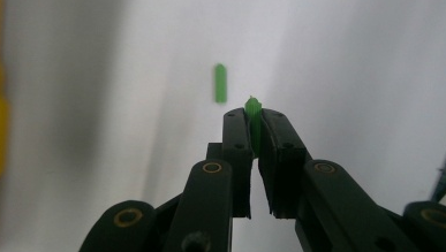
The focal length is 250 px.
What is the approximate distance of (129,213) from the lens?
0.195 feet

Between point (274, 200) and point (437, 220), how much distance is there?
42 mm

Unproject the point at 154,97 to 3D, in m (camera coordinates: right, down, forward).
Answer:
(-0.048, -0.020, 0.178)

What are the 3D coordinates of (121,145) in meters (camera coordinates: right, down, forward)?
(-0.075, 0.014, 0.185)

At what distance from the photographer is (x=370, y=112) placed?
0.558 ft

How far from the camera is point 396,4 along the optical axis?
157mm

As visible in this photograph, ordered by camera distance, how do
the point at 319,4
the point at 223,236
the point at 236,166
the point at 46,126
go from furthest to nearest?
the point at 46,126, the point at 319,4, the point at 236,166, the point at 223,236

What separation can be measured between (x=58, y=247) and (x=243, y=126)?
0.203 metres

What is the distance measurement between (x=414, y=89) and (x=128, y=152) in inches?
8.07

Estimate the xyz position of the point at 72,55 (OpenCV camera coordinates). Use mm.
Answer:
(-105, -49, 176)

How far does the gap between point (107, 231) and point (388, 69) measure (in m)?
0.185

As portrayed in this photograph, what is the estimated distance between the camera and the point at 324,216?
0.061 meters

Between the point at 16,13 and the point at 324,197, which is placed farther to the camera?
the point at 16,13

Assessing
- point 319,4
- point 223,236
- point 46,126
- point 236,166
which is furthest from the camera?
point 46,126

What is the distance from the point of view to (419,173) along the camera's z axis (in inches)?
6.91

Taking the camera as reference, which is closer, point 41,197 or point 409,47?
point 409,47

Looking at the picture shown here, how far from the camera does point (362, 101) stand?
16.9cm

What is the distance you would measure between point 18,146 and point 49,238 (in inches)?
3.06

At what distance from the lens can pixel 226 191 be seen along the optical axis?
0.211ft

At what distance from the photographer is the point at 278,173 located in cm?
8.0

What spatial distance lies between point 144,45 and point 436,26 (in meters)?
0.191

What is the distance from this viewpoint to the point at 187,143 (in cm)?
18.2

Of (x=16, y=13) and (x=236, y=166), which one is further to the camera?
(x=16, y=13)
